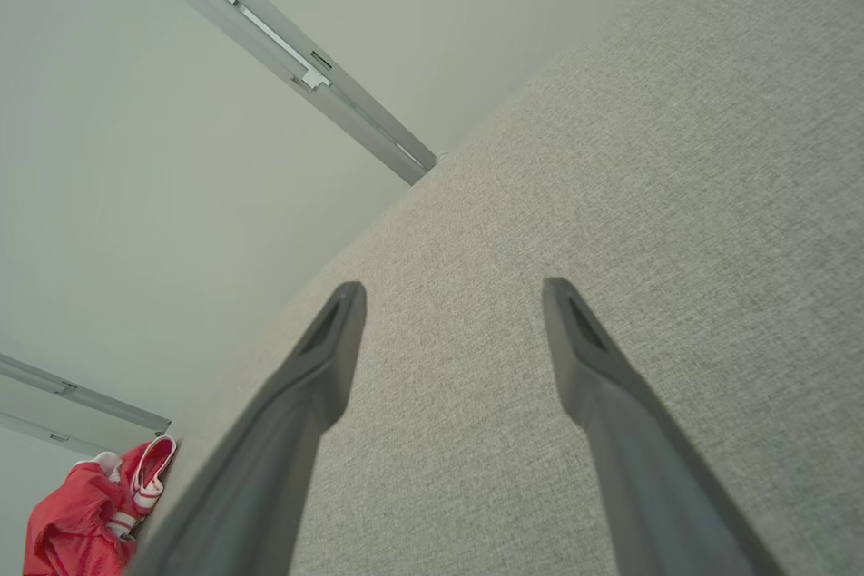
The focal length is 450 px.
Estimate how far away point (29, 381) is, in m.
1.048
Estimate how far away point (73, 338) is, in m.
1.003
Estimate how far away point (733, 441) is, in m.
0.143
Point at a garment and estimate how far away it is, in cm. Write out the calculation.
Location: (89, 522)
Opposite edges: (53, 491), (138, 529)
Size in the image = √((138 - 53)² + (529 - 491)²) = 93 px
Physical size ≈ 9.4 cm
Depth = focal length × physical size / size in the image = 450 × 9.4 / 93 = 45.5 cm
